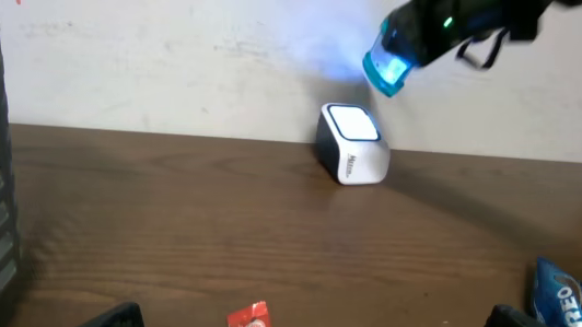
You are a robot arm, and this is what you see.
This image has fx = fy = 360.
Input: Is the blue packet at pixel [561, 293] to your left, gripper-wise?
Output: no
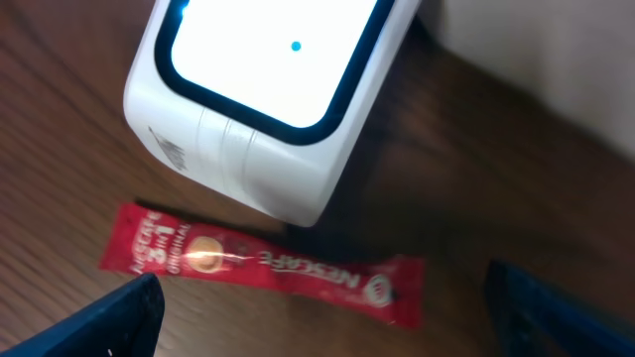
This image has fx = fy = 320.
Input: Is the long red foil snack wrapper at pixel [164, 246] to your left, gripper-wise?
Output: yes
